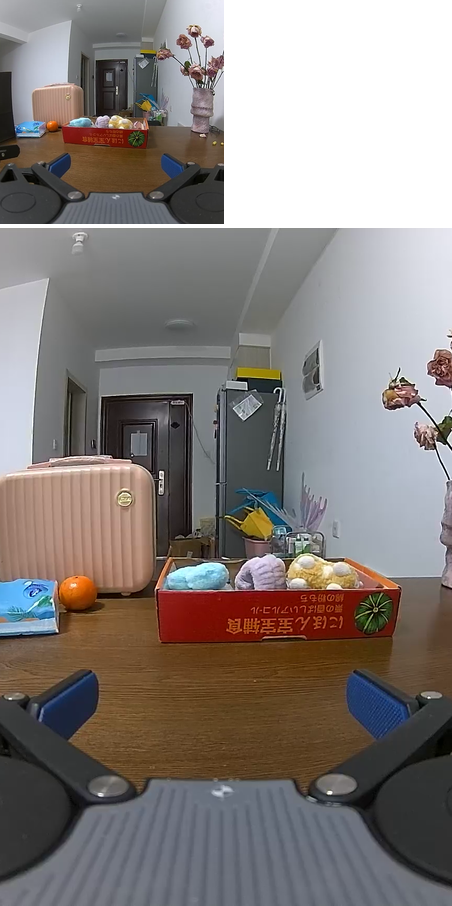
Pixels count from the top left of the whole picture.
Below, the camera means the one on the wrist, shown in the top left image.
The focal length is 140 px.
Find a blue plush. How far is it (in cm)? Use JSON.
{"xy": [81, 122], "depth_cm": 54.3}
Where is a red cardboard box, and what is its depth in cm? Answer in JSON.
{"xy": [104, 137], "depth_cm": 49.7}
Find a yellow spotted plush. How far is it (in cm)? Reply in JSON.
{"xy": [120, 122], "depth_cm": 51.3}
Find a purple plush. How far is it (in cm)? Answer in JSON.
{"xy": [102, 121], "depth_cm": 56.0}
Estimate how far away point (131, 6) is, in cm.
204.4
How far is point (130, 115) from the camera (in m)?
4.56
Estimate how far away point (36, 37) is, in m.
2.66
